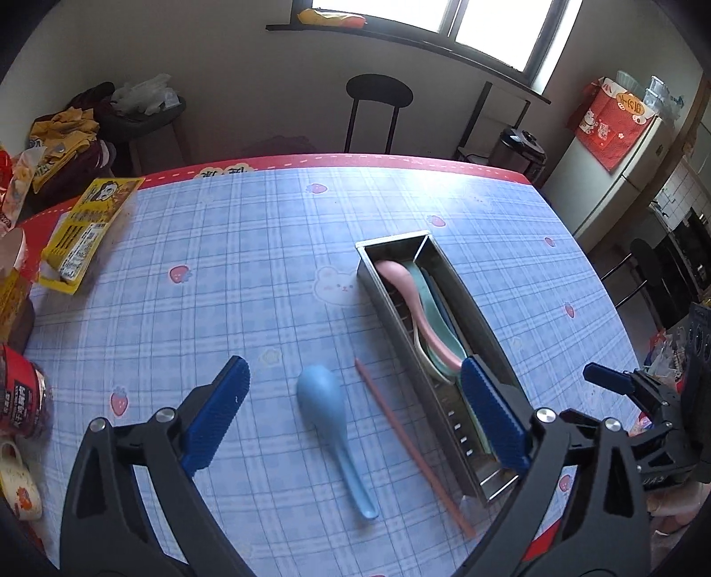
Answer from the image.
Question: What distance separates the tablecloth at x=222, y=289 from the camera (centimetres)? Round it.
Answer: 27

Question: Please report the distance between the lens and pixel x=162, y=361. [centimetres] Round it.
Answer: 21

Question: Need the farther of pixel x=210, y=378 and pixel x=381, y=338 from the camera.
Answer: pixel x=381, y=338

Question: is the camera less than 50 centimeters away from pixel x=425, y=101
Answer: No.

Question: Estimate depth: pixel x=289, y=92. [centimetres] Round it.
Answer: 87

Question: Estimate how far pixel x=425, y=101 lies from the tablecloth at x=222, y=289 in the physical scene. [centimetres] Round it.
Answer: 126

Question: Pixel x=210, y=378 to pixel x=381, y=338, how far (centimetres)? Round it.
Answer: 17

